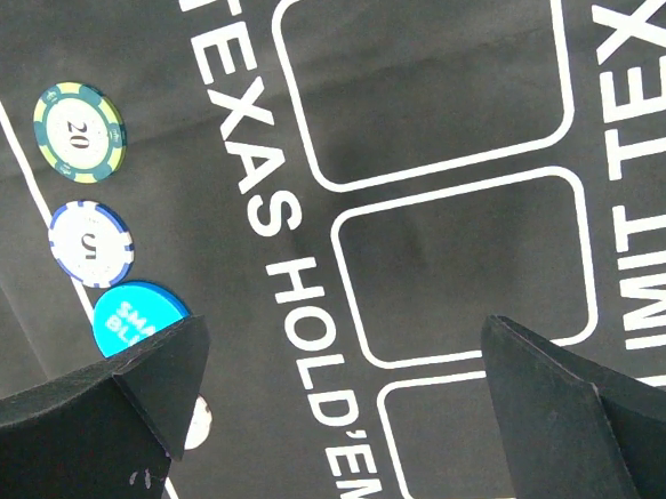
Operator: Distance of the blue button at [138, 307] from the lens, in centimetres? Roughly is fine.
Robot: around 22 centimetres
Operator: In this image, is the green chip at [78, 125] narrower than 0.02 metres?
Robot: no
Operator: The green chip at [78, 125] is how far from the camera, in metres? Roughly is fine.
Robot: around 0.20 metres
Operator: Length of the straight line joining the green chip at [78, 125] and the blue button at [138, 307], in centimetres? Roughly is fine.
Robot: around 8 centimetres
